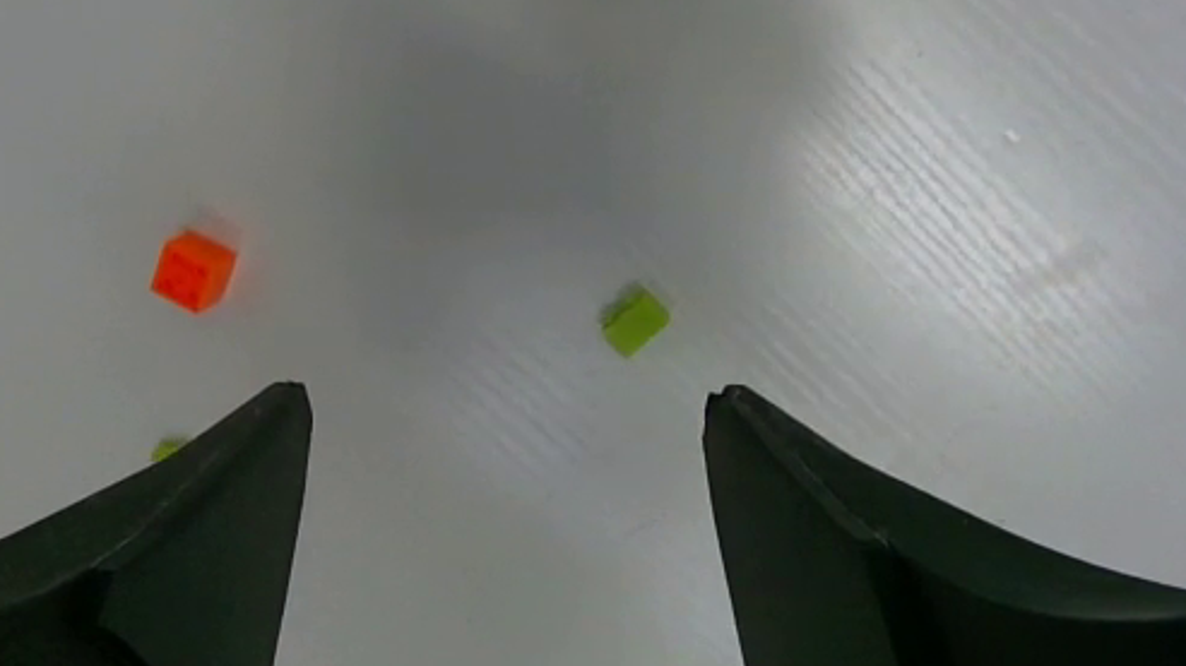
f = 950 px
**Question:** To grasp the orange brick at [193, 275], what opening width is needed, in centimetres?
**Answer:** around 2.0 cm

**Question:** What's the range from the camera to the orange brick at [193, 275], in centimetres?
**Answer:** around 26.2 cm

**Question:** what is distance of the lime-green brick at [636, 316] to the camera
Use centimetres.
**Answer:** around 24.9 cm

**Question:** What's the distance between the orange brick at [193, 275] and the lime-green brick at [636, 316], in centimetres?
**Answer:** around 12.2 cm

